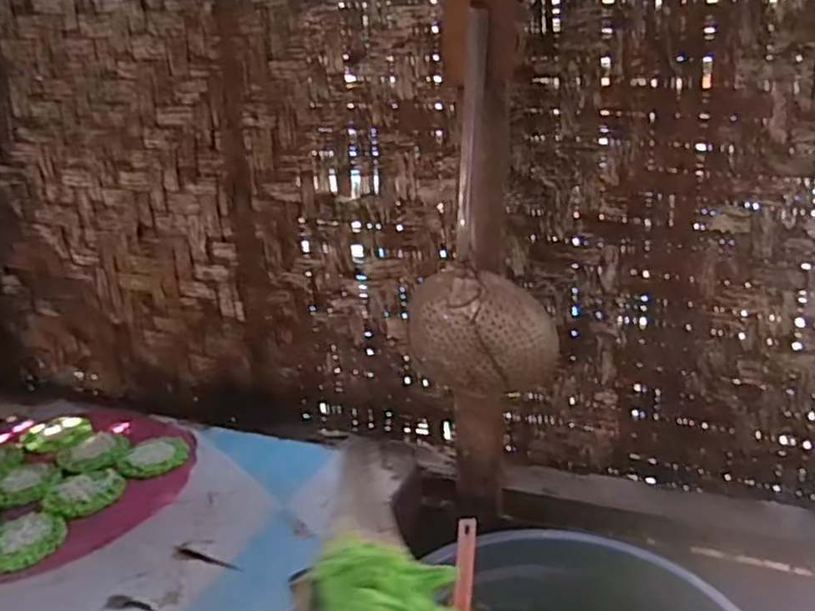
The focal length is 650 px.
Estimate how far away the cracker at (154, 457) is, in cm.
81.8
